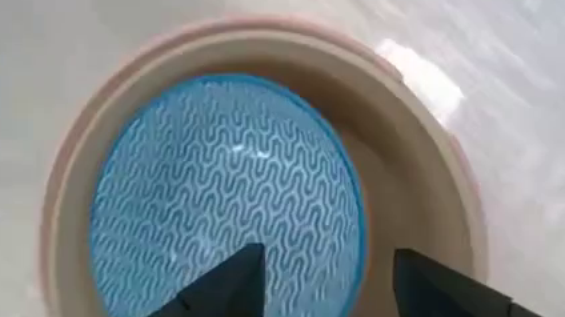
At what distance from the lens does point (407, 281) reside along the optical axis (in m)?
0.09

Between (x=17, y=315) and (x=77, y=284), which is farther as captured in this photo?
(x=17, y=315)

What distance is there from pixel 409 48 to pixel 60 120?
25.9cm

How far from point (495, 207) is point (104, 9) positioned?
0.982 ft

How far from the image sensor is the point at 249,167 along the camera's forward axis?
175 mm

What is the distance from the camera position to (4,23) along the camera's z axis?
35.4 cm

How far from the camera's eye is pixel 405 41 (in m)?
0.26

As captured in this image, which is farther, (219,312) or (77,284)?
(77,284)

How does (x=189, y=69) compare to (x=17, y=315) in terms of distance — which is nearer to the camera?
(x=189, y=69)

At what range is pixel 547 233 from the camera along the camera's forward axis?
235 millimetres

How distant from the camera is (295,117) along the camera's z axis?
17.1cm

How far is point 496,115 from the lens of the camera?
0.25m

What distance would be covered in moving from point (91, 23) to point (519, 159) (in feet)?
1.01

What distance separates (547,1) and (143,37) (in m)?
0.26

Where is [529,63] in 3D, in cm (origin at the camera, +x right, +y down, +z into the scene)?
(13.9, -5.3, 24.3)

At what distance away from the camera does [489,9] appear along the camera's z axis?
0.25m

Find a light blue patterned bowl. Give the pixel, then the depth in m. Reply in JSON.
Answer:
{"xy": [208, 201], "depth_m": 0.181}

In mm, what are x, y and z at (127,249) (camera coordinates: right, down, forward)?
(-70, 41, 193)
